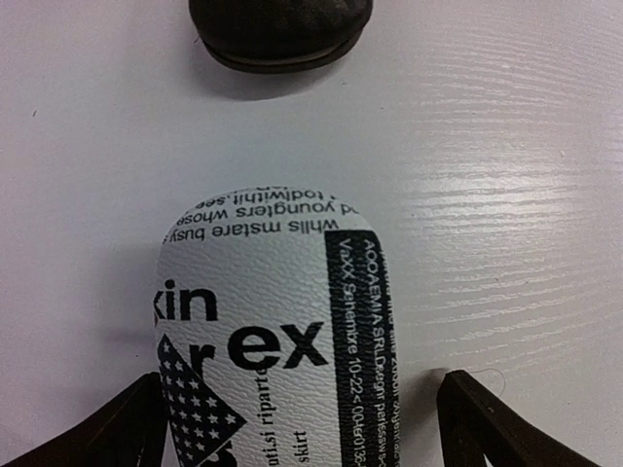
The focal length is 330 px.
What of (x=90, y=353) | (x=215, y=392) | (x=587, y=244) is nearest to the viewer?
(x=215, y=392)

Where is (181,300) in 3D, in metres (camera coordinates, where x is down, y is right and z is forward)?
(0.017, -0.028, 0.072)

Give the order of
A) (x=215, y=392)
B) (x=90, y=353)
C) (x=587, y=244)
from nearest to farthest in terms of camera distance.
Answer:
(x=215, y=392), (x=587, y=244), (x=90, y=353)

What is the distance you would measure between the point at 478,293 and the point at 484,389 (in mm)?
32

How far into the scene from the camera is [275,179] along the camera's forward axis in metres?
0.109

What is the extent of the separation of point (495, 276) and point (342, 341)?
0.205 ft

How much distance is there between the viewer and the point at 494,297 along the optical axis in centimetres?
9.6

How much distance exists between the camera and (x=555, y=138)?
0.096 m

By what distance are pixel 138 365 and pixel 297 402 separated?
0.079 metres

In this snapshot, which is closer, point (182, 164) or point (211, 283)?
point (211, 283)

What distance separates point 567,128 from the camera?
0.096m

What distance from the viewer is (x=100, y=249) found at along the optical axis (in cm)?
11.7

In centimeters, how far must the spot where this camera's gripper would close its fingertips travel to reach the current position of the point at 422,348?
4.2

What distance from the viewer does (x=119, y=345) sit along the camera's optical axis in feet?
0.371

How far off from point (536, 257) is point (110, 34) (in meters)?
0.209

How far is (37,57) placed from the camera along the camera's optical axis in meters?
0.136

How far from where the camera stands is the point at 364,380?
0.227 feet

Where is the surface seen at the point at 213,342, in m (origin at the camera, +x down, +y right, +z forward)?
(0.025, -0.020, 0.068)

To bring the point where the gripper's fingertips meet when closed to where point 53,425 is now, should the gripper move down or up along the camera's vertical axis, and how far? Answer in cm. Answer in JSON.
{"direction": "down", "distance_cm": 5.0}

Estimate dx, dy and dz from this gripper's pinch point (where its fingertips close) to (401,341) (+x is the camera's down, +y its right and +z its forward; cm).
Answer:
(-1.6, 3.2, 0.6)

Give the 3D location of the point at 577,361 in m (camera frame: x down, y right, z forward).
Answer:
(0.051, 0.105, 0.089)

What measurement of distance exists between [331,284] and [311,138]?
0.056 meters

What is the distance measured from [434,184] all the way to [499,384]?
0.074m

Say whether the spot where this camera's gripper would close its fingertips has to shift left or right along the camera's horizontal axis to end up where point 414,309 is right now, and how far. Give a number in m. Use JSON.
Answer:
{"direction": "right", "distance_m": 0.036}

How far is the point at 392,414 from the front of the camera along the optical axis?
0.070m

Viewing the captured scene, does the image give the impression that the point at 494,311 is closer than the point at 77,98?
Yes

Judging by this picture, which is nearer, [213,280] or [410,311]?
[213,280]
